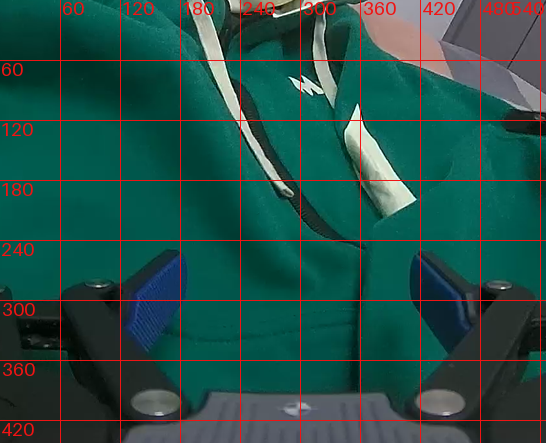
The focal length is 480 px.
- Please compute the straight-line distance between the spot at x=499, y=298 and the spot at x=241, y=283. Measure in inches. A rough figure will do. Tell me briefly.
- Best guess: 6 inches.
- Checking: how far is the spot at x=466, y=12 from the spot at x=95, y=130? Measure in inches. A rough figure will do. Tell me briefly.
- Best guess: 69 inches.
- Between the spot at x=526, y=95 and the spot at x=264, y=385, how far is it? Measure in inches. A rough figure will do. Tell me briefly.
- I'd say 28 inches.
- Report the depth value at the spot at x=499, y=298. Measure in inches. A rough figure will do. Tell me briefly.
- That's 4 inches.
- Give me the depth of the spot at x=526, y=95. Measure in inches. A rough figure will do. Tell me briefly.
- It's about 27 inches away.
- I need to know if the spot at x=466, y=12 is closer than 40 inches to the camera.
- no
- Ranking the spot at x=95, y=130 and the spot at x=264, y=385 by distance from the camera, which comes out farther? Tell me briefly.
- The spot at x=95, y=130 lies farther out.
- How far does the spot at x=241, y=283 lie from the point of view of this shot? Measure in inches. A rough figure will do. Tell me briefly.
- Around 9 inches.
